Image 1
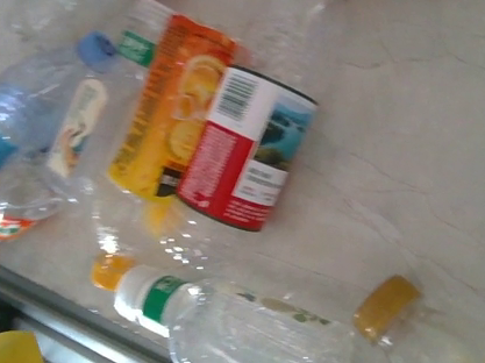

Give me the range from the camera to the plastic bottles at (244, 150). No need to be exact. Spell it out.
Two hundred seventy-one millimetres
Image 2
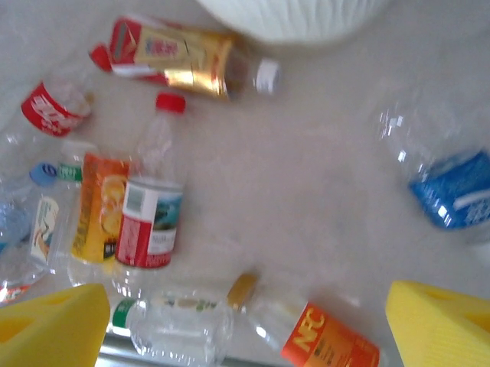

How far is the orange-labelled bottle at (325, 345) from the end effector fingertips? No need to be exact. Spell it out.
Two hundred twenty millimetres
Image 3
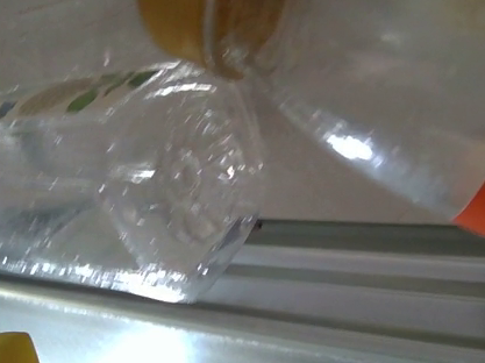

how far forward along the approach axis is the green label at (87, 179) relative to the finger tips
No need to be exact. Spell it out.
Forty-one millimetres
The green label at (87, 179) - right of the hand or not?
No
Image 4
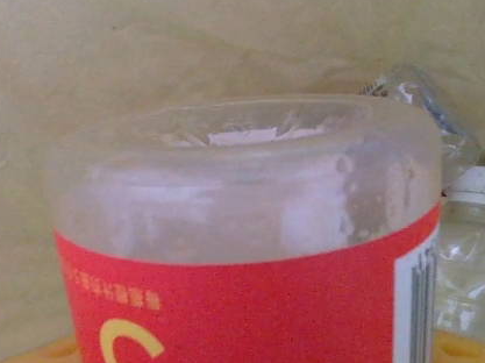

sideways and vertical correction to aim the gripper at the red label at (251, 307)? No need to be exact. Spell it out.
Left two millimetres / up thirty-seven millimetres
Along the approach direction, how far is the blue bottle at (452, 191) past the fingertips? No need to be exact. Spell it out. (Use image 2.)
One hundred thirty-eight millimetres
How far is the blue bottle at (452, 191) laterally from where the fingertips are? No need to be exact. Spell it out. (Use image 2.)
Right one hundred sixty-one millimetres
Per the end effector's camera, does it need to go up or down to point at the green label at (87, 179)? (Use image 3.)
Up
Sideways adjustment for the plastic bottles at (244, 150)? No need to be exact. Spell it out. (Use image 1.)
Left nine millimetres
